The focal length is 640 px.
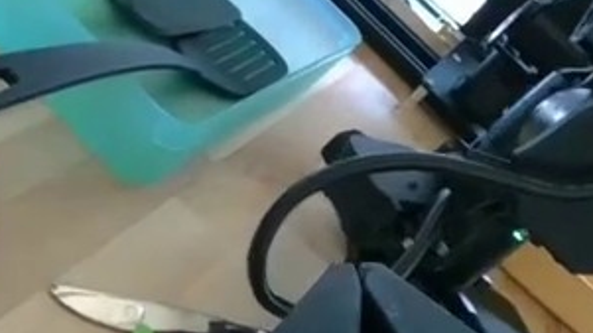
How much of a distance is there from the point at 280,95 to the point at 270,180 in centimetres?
6.1

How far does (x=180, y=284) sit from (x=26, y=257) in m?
0.083

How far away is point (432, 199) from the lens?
32.5 cm

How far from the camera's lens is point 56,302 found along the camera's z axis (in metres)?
0.306

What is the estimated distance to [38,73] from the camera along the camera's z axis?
26.5 cm

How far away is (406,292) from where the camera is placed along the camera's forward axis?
3.58 inches

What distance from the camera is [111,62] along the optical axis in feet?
1.028

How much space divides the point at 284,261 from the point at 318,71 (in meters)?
0.152

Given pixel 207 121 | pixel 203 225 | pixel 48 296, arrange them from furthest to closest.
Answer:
pixel 203 225, pixel 207 121, pixel 48 296

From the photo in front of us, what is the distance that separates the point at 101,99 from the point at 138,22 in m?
0.140

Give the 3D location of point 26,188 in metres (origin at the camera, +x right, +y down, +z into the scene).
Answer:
(-0.143, 0.012, 0.337)

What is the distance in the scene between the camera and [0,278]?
0.297 metres

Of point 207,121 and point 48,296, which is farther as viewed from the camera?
point 207,121

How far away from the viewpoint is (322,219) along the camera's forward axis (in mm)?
463

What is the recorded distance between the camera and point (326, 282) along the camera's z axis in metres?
0.096

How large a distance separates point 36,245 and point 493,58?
508 millimetres

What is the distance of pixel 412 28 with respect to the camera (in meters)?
0.756

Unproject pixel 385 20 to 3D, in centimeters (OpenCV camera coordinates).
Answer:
(10.2, -16.7, 73.6)

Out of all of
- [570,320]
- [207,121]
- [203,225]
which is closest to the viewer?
[207,121]

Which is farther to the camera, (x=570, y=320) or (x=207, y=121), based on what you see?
(x=570, y=320)

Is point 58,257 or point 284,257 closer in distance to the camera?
point 58,257

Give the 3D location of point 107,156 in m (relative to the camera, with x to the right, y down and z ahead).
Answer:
(-0.111, -0.006, 0.374)
